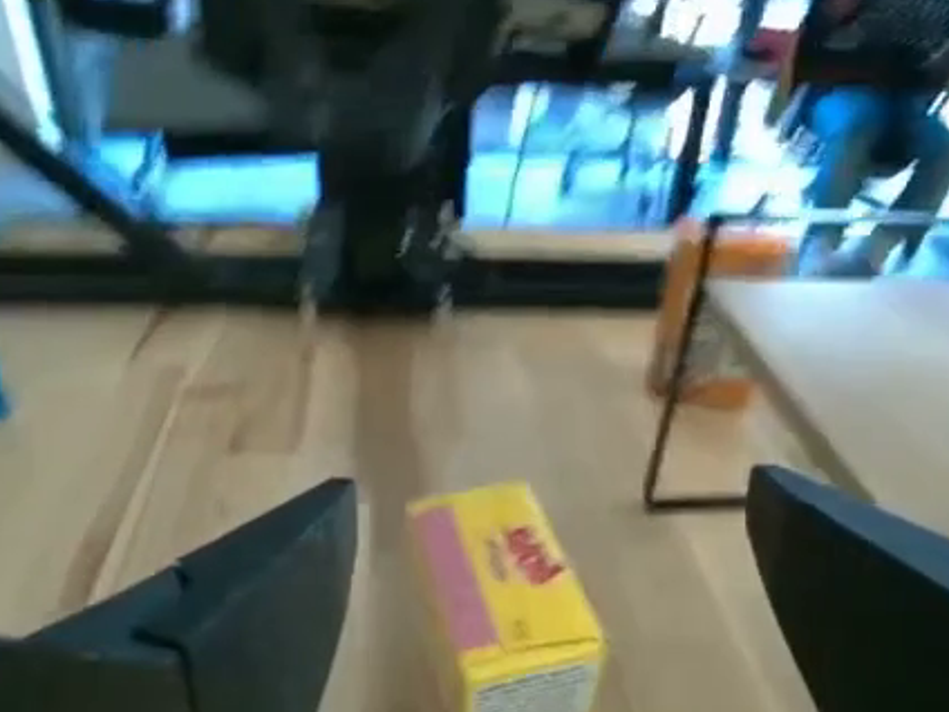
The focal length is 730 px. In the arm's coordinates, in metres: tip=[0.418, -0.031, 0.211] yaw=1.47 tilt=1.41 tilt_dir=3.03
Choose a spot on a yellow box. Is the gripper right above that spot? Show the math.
Yellow box: pixel (513, 630)
Spot straight below the gripper: below the picture
Gap right in the picture ≈ 0.003 m
Gap up in the picture ≈ 0.056 m
Picture right, in the arm's axes = (cos(yaw), sin(yaw)) = (cos(1.47), sin(1.47)) = (0.101, 0.995)
Picture up, in the arm's axes = (-sin(yaw), cos(yaw)) = (-0.995, 0.101)
Move = gap right * picture right + gap up * picture up = 0.003 * (0.101, 0.995) + 0.056 * (-0.995, 0.101) = (-0.055, 0.009) m
New position = tip + move = (0.418, -0.031) + (-0.055, 0.009) = (0.363, -0.022) m
Length of the move = sqrt((-0.055)^2 + 0.009^2) = 0.056 m
Lined up (within 0.02 m)? 0.056 >= 0.02, so no
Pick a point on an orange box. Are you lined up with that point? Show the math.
Orange box: pixel (753, 254)
Spot straight below the gripper: below the picture
Gap right in the picture ≈ 0.161 m
Gap up in the picture ≈ 0.347 m
Picture right, in the arm's axes = (cos(yaw), sin(yaw)) = (cos(1.47), sin(1.47)) = (0.101, 0.995)
Picture up, in the arm's axes = (-sin(yaw), cos(yaw)) = (-0.995, 0.101)
Move = gap right * picture right + gap up * picture up = 0.161 * (0.101, 0.995) + 0.347 * (-0.995, 0.101) = (-0.329, 0.195) m
New position = tip + move = (0.418, -0.031) + (-0.329, 0.195) = (0.089, 0.164) m
Length of the move = sqrt((-0.329)^2 + 0.195^2) = 0.382 m
Lined up (within 0.02 m)? 0.382 >= 0.02, so no
